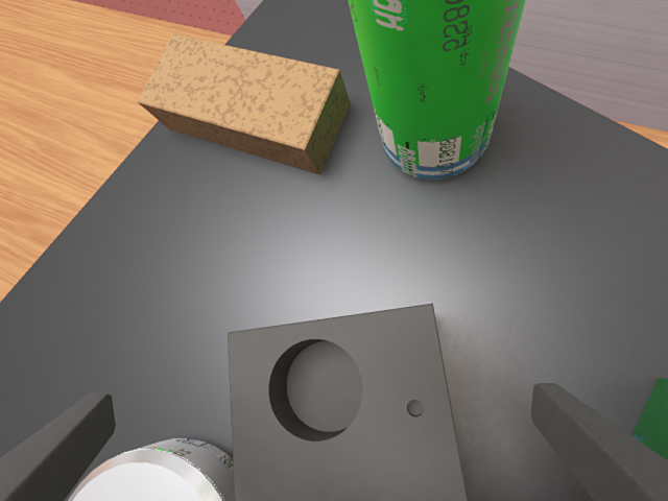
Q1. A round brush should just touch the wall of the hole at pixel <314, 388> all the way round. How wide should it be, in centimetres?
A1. about 3.6cm

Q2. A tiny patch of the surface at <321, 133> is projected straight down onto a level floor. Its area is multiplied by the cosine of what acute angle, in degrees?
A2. about 90 deg

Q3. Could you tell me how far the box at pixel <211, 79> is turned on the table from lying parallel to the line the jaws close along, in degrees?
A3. about 24 deg

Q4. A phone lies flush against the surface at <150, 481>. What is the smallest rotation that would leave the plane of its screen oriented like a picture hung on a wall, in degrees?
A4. about 90 deg

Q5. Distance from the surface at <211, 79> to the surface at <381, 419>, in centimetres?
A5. about 18.0cm

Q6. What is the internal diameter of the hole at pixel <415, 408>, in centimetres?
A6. about 0.6cm

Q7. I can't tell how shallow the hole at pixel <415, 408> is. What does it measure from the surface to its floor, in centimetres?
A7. about 0.4cm

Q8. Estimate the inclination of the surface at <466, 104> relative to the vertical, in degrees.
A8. about 0 deg

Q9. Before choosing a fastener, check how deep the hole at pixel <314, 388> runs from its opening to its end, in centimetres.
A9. about 2.1cm

